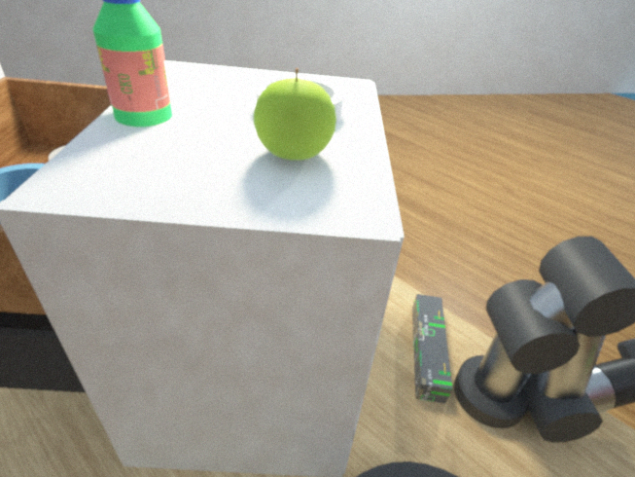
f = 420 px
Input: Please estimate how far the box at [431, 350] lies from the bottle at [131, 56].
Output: 22.4 in.
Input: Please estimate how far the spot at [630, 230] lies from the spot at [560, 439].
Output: 80.7 in.
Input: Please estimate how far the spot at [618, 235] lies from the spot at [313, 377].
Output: 90.9 in.
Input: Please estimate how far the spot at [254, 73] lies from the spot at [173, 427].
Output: 17.7 in.
